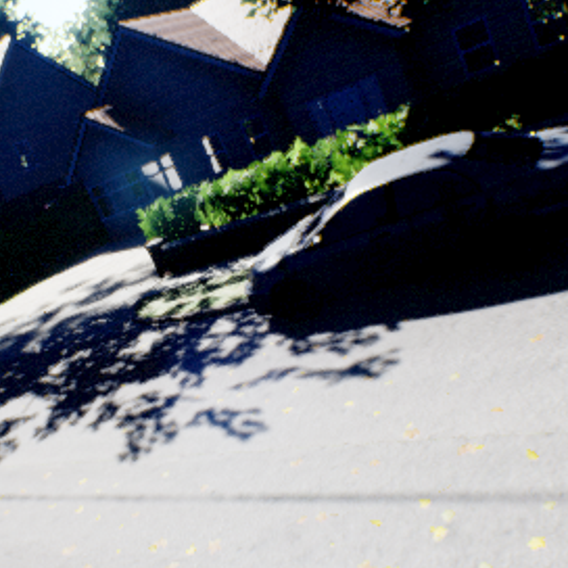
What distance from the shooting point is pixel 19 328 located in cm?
1811

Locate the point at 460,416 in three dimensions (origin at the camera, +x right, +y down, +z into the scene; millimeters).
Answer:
(1503, 1165, 6225)

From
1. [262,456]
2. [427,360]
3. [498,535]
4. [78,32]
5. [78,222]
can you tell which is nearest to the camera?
[498,535]

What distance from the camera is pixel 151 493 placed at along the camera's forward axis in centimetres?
687

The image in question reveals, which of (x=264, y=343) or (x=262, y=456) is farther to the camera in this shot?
(x=264, y=343)

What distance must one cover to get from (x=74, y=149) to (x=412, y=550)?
24990 millimetres

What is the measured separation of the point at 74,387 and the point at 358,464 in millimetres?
6751

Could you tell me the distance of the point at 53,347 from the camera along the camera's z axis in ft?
47.5

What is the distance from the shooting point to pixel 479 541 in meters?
4.73

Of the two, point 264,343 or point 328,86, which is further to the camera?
point 328,86

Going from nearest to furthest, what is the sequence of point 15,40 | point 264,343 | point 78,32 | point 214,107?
point 264,343 < point 214,107 < point 15,40 < point 78,32

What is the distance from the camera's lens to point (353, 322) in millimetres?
9269

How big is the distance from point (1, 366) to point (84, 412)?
6039 mm

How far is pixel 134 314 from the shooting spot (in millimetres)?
14117

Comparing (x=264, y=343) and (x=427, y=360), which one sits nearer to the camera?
(x=427, y=360)

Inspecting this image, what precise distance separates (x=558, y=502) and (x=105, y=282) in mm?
16719

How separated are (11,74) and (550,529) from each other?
3572 cm

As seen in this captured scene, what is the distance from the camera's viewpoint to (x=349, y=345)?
859cm

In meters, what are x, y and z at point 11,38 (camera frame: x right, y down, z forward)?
(-14.56, -13.08, 33.60)

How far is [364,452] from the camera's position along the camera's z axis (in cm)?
623

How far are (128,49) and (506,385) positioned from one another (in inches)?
920

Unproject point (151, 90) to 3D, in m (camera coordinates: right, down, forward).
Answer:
(-5.44, -7.77, 26.17)

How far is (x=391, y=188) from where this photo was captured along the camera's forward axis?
29.7 ft
